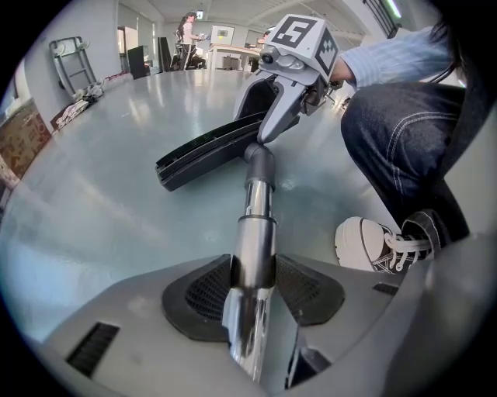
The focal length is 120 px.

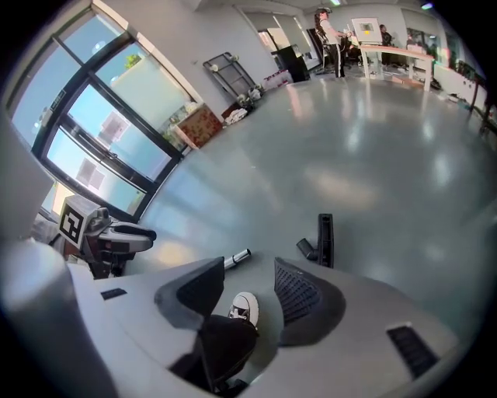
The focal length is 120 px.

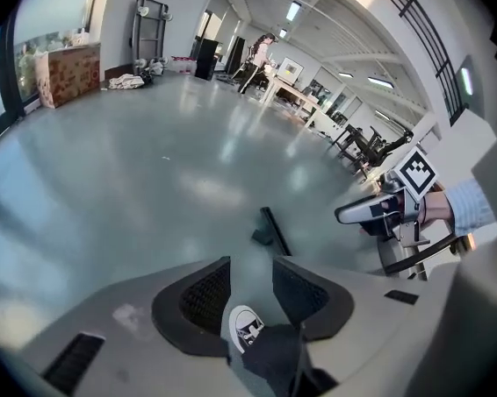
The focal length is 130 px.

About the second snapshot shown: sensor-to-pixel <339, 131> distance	52.5 cm
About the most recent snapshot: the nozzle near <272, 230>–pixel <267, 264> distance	13.7 cm
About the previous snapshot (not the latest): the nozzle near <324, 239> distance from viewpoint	32.8 cm
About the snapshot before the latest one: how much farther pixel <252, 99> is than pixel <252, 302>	136.5 cm
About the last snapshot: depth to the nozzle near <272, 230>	53.2 cm
